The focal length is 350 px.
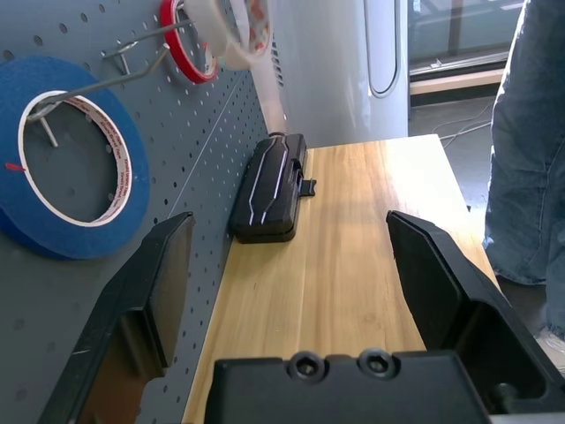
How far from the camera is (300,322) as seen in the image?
0.347 metres

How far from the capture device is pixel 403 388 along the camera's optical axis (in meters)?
0.057

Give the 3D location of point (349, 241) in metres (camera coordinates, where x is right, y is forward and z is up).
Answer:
(0.078, 0.413, -0.033)

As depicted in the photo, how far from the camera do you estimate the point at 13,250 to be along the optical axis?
6.70 inches

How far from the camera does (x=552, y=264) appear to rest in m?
0.698

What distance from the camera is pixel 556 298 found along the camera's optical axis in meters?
0.711

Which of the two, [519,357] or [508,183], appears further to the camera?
[508,183]

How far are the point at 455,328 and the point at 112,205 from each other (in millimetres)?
221

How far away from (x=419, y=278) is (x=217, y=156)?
13.88 inches

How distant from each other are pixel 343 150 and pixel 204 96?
243 mm

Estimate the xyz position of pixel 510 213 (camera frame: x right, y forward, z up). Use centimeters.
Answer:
(53.3, 80.8, 0.1)

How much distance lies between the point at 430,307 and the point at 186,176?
0.950ft

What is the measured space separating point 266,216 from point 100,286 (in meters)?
0.224

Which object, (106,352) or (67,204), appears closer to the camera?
(106,352)

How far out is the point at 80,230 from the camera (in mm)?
199

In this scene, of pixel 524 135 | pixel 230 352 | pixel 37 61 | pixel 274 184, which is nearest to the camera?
pixel 37 61

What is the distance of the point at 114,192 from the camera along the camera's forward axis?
24.2 centimetres

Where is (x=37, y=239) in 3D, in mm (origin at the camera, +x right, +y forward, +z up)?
(-123, 172, -13)

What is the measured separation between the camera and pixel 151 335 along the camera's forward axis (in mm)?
83

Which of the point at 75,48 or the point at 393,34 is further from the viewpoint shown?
the point at 393,34

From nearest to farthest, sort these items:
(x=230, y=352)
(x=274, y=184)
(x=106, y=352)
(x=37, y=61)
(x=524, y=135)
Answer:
1. (x=106, y=352)
2. (x=37, y=61)
3. (x=230, y=352)
4. (x=274, y=184)
5. (x=524, y=135)

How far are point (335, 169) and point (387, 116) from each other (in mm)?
513

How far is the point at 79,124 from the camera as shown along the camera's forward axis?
218 millimetres
